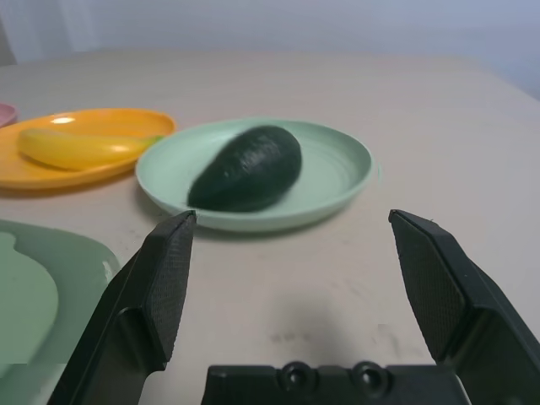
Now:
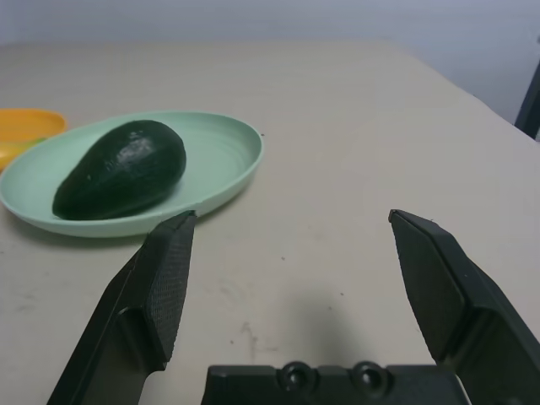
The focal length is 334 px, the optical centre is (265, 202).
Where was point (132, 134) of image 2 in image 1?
[264, 137]
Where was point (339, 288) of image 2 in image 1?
hidden
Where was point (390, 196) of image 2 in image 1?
[498, 221]
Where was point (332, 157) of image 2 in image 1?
[431, 177]
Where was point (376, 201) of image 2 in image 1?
[484, 224]
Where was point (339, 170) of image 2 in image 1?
[440, 191]
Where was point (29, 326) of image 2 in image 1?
hidden
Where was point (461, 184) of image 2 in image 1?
out of view
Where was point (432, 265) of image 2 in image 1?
on the gripper
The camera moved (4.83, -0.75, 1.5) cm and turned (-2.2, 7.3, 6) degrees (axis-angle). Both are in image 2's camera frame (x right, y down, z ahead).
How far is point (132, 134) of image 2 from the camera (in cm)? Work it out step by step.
Same point in image 1: (264, 137)
Lens distortion: small
Without the rotation = (264, 137) rotated by (2.2, -7.3, -6) degrees = (213, 126)
Parallax in x = 213 - 132 = 81 px
Pixels from centre = 213 - 265 = -52 px
Depth = (focal length · move right - pixels from centre · move ahead) / parallax = (334 · 4.83 - (-52) · 1.5) / 81 = (1613.22 - (-78)) / 81 = 1691.22 / 81 = 20.9 cm
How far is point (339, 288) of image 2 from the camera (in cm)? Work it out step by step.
Same point in image 1: hidden, so can't triangulate
Depth ≈ 18.7 cm
